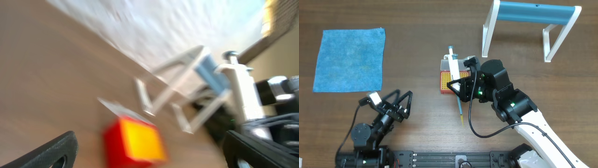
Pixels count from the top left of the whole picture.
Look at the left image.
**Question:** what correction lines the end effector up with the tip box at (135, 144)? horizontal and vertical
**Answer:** left: 1.1 in, down: 5.9 in

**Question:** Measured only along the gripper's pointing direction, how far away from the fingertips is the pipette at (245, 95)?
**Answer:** 6.2 in

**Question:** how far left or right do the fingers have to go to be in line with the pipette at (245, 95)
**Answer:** right: 6.2 in

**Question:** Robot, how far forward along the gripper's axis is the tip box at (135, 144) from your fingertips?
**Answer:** 5.0 in

